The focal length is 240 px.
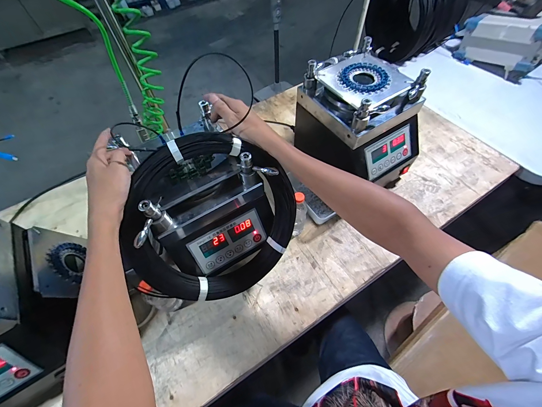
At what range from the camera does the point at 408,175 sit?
737mm

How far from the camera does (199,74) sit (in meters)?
2.35

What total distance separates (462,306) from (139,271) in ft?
1.48

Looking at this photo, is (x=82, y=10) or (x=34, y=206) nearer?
(x=82, y=10)

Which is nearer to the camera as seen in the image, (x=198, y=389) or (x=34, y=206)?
(x=198, y=389)

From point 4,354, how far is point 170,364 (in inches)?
10.47

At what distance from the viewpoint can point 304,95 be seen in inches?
23.73

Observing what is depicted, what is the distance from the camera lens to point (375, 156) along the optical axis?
579mm

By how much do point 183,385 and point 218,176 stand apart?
43.4 centimetres

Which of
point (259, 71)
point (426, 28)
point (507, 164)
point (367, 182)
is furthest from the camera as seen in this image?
point (259, 71)

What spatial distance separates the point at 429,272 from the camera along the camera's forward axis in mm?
277

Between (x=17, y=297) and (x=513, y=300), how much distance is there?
2.190 feet

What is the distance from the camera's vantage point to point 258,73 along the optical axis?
233.4 centimetres

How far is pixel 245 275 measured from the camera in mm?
473

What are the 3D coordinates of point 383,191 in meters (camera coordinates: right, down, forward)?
(0.165, -0.018, 0.348)

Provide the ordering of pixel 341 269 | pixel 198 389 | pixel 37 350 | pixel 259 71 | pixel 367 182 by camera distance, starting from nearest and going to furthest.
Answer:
1. pixel 367 182
2. pixel 37 350
3. pixel 198 389
4. pixel 341 269
5. pixel 259 71

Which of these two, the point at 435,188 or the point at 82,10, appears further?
the point at 435,188

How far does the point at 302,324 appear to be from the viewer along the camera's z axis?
21.25 inches

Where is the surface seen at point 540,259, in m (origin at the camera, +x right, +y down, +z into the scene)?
(0.816, 0.170, 0.718)

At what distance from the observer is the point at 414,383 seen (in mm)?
583

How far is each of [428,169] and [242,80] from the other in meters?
2.19

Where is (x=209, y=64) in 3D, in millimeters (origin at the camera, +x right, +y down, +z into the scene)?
(-616, -1390, 2372)

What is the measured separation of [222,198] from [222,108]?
0.16 meters
